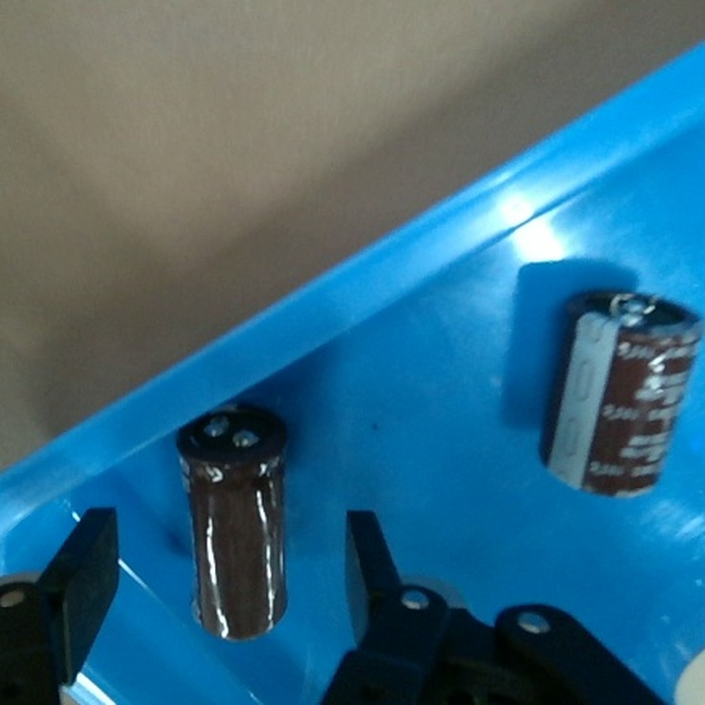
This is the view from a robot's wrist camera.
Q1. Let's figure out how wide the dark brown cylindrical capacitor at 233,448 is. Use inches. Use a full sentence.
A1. The real-world width of the dark brown cylindrical capacitor at 233,448 is close to 0.9 in.

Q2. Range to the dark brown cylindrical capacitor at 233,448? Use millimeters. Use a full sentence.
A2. The camera is separated from the dark brown cylindrical capacitor at 233,448 by 159 mm.

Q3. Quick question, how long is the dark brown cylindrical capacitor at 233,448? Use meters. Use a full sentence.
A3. In the real world, the longest dimension of the dark brown cylindrical capacitor at 233,448 is about 0.065 m.

